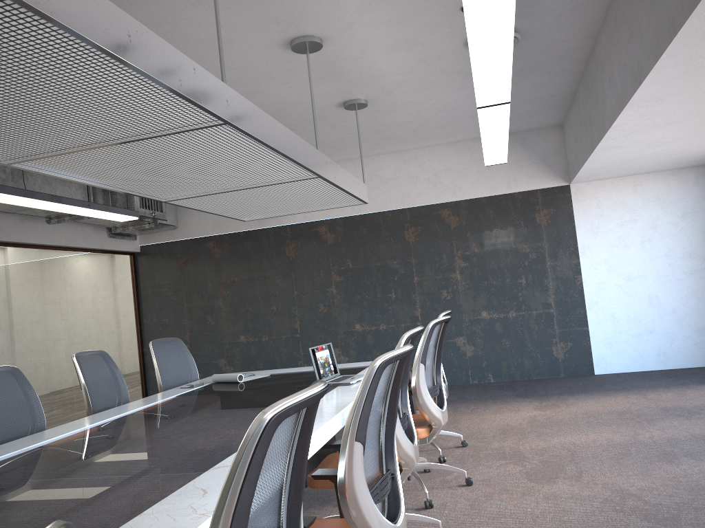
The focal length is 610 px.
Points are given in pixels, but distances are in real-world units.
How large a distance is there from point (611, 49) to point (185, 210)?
21.8 feet

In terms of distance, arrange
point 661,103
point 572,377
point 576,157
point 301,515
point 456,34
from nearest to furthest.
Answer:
point 301,515, point 661,103, point 456,34, point 576,157, point 572,377

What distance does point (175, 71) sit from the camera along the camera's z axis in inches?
101

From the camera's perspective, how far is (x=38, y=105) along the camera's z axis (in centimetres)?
260

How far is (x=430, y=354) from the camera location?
4.25 metres

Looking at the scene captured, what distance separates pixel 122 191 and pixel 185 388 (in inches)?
69.0

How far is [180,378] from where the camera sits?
576 cm

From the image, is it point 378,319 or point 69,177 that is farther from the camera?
point 378,319

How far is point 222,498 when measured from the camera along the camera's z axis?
122 centimetres

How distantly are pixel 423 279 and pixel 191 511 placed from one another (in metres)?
6.89

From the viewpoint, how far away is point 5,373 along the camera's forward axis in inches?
157

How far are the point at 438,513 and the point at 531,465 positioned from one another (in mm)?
1084

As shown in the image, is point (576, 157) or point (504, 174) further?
point (504, 174)

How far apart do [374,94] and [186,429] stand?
399 cm

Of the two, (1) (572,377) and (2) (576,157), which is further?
(1) (572,377)

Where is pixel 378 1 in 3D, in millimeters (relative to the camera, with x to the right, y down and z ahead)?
(177, -1799, 4181)

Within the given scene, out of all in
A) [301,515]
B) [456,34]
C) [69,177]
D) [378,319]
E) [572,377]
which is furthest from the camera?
[378,319]

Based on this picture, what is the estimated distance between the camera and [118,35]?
2.18 m

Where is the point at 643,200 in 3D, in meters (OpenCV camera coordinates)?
(3.78, -0.83, 7.94)

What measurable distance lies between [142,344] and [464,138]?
19.0ft

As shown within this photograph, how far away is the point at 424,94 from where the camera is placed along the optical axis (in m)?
6.28

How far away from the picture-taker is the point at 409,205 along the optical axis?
867 centimetres

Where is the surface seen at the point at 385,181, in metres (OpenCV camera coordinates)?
(0.48, -1.19, 8.75)
